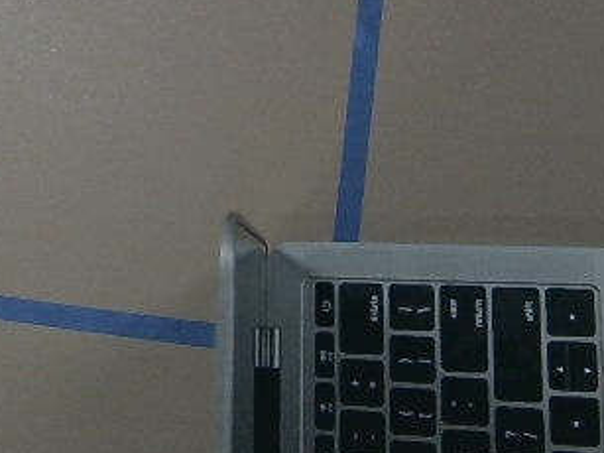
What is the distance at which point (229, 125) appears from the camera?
0.378 metres

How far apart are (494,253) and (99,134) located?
0.548ft

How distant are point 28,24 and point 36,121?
0.044 metres

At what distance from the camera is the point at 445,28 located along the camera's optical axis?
372 millimetres

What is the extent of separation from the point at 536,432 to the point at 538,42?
14.7 centimetres

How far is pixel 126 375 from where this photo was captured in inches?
14.85

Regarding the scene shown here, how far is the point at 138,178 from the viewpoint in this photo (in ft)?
1.250

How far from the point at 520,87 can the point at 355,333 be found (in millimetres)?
115

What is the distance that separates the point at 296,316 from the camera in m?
0.365

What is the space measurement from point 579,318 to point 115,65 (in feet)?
0.684

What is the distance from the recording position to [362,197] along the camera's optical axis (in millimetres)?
372

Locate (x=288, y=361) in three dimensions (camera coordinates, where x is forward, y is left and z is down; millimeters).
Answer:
(365, 6, 52)

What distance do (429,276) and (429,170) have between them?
4.2cm

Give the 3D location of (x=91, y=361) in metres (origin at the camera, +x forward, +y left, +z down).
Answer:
(0.379, 0.087, 0.056)

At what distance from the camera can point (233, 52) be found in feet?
1.247

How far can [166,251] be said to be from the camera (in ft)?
1.241

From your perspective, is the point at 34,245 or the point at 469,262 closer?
the point at 469,262

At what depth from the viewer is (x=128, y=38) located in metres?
0.385

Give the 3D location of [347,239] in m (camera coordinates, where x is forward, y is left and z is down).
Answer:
(0.372, -0.018, 0.005)
